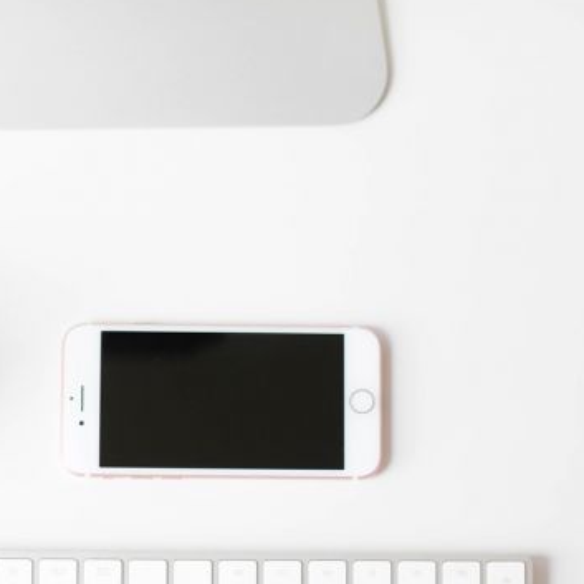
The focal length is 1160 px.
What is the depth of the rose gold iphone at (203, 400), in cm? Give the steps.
Edges: (60, 396), (385, 400)
Physical size parallel to the image plane: about 20.0 cm
Size in pixels = sqrt((385 - 60)^2 + (400 - 396)^2) = 325 px
Depth = focal length * physical size / size in pixels = 1160 * 20.0 / 325 = 71.4 cm
